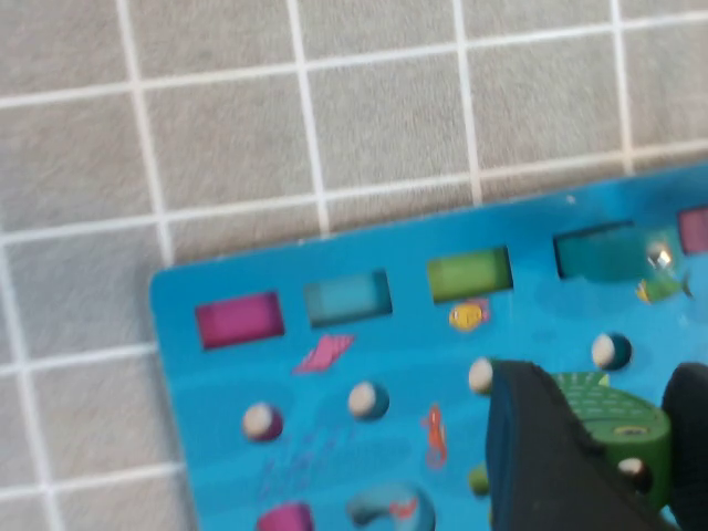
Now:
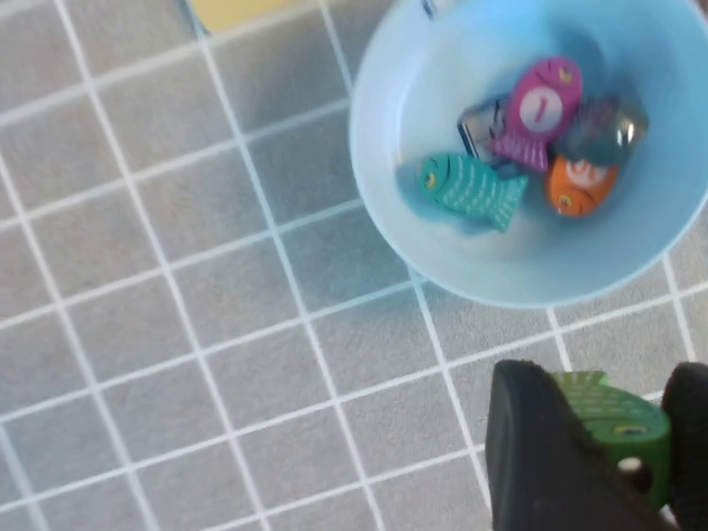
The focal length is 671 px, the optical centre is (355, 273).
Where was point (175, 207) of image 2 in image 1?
out of view
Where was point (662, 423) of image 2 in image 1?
on the gripper
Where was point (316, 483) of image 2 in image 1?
out of view
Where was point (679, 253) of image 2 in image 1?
out of view
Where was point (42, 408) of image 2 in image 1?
out of view
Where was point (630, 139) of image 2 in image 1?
out of view
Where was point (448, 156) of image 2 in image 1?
out of view
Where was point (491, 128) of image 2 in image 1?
out of view
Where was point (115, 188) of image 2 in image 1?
out of view
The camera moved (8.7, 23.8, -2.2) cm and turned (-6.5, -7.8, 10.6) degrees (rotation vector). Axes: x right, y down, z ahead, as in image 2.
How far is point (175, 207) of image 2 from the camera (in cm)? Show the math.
Match in image 1: out of view, so can't triangulate
Depth by eye: about 26.7 cm
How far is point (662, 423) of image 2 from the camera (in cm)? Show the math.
Match in image 1: it moves with the camera, so can't triangulate
Depth by eye: about 11.0 cm
